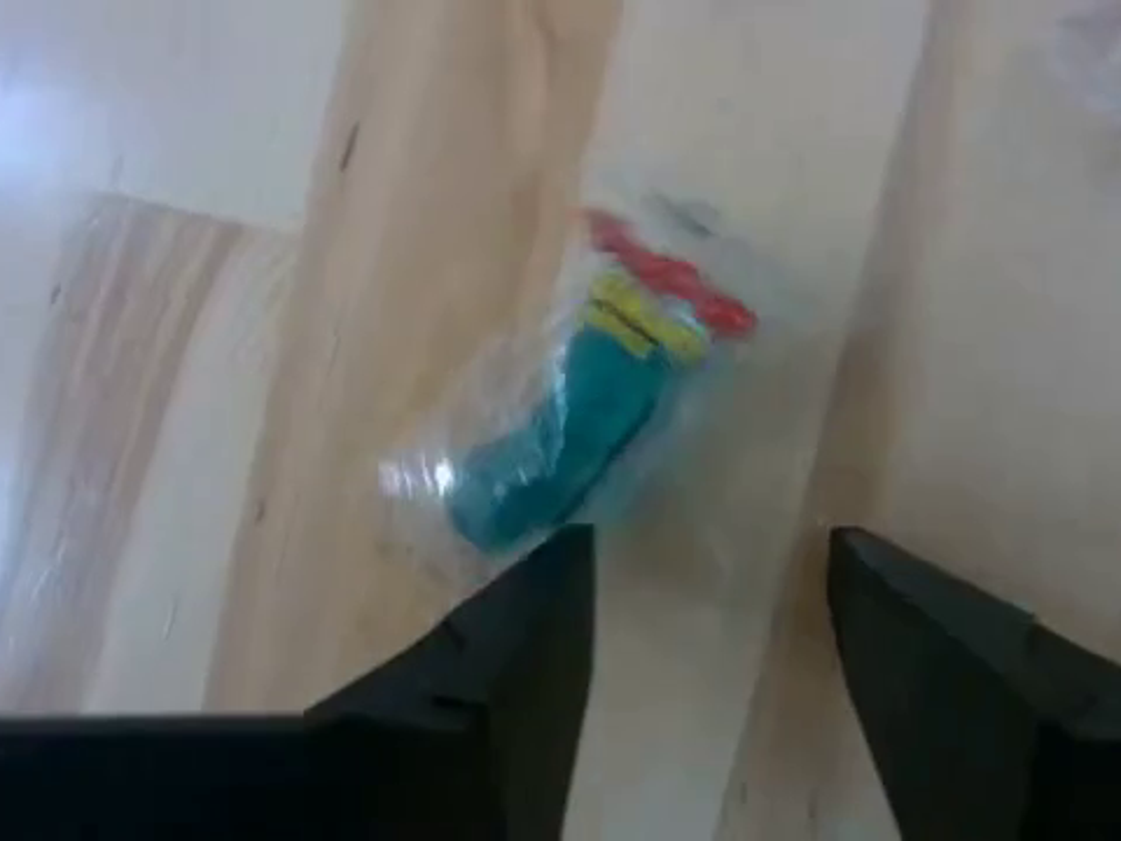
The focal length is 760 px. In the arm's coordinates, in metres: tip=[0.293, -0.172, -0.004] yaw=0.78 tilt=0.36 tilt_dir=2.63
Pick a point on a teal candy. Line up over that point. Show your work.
Teal candy: pixel (559, 433)
Where the gripper would land: (716, 556)
Gap right in the image: about -0.023 m
Gap up in the image: about 0.018 m
Image right, in the arm's axes = (cos(yaw), sin(yaw)) = (cos(0.78), sin(0.78)) = (0.711, 0.703)
Image up, in the arm's axes = (-sin(yaw), cos(yaw)) = (-0.703, 0.711)
Move = gap right * image right + gap up * image up = -0.023 * (0.711, 0.703) + 0.018 * (-0.703, 0.711) = (-0.029, -0.003) m
Target = tip + move = (0.293, -0.172) + (-0.029, -0.003) = (0.264, -0.175) m
Distance to move = sqrt((-0.029)^2 + (-0.003)^2) = 0.029 m
Lined up before the move (within 0.02 m)? 0.029 >= 0.02, so no
